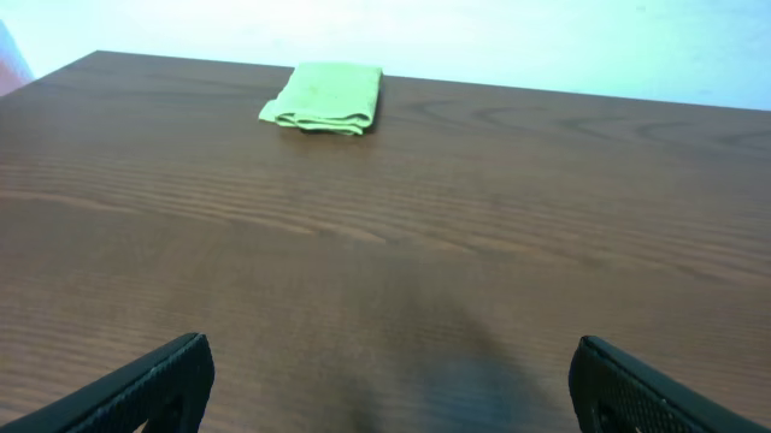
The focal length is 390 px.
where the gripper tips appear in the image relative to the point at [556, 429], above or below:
above
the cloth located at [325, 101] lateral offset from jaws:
left: 7.3 cm
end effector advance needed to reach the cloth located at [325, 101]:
39.8 cm
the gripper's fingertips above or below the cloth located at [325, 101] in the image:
below
